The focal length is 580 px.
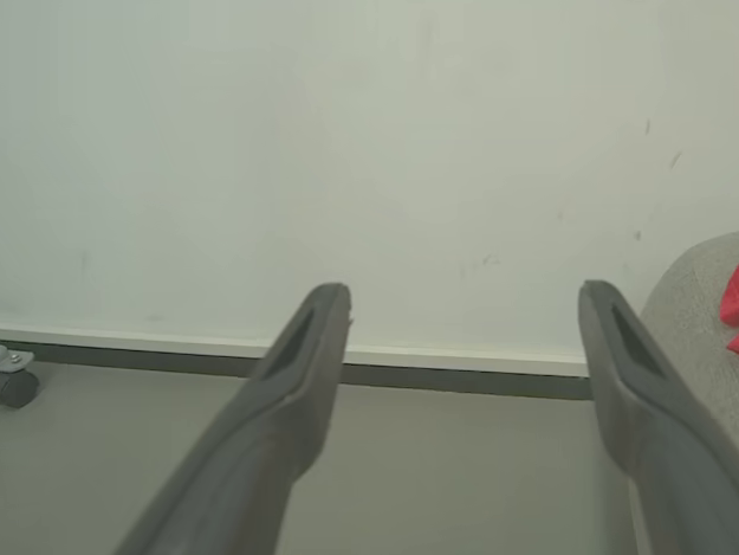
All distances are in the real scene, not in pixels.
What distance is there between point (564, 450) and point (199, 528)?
707 mm

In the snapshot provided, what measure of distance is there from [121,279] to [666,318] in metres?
0.744

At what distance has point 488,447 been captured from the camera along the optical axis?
2.377 ft

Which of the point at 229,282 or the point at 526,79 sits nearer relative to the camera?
the point at 526,79

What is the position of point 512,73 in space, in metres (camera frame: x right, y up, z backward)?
(0.150, 0.216, -0.590)

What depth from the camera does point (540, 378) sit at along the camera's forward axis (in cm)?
75.2

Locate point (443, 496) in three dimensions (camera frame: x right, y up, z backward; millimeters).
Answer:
(87, -263, -675)

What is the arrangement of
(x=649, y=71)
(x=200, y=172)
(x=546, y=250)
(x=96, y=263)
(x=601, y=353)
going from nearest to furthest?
(x=601, y=353), (x=649, y=71), (x=546, y=250), (x=200, y=172), (x=96, y=263)

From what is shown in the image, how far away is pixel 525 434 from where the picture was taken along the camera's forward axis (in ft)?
2.392

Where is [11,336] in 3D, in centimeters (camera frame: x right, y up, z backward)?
(-55.0, -9.3, -99.2)

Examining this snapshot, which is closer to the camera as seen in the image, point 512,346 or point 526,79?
point 526,79

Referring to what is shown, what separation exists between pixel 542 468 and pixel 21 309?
0.817 m

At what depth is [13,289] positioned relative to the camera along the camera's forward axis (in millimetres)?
962

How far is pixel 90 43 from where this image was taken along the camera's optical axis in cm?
72.9

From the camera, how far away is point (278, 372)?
0.096 metres

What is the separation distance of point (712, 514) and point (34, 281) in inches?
40.36

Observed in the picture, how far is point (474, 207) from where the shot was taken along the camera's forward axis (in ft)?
2.205

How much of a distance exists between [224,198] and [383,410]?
35.3 cm

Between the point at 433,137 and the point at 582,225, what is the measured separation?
0.201 meters

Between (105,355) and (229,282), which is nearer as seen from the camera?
(229,282)

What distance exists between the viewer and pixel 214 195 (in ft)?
2.545

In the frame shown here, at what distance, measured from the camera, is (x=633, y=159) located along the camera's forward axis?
1.925 ft

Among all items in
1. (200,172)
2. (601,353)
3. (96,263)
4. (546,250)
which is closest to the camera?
(601,353)
